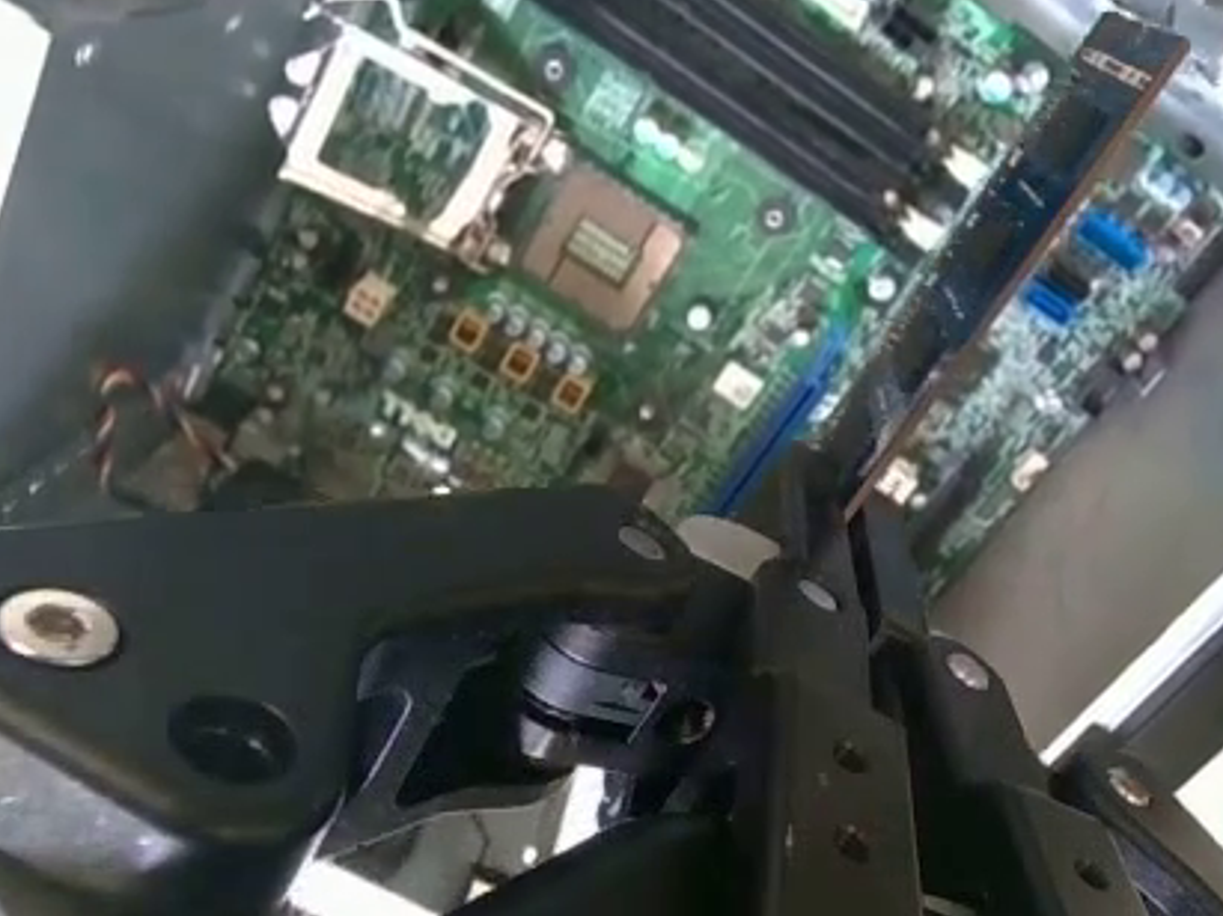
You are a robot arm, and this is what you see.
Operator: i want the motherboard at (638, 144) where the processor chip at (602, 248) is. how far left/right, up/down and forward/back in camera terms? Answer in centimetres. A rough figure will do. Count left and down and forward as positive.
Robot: (+1, +3, +2)
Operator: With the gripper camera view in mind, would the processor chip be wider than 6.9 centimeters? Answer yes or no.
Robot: no
